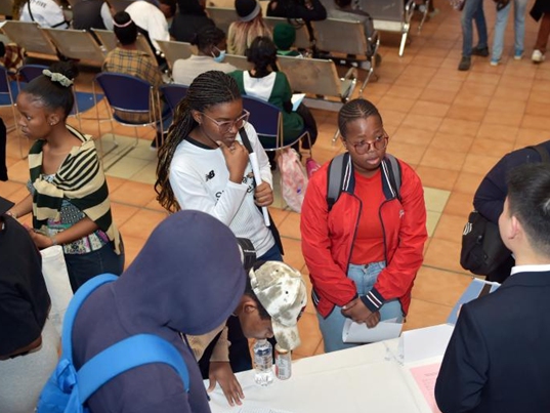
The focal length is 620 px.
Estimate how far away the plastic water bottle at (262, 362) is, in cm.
229.9
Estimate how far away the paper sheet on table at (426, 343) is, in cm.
242.6
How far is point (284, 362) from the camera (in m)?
2.31
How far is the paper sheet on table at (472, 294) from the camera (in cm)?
253.5
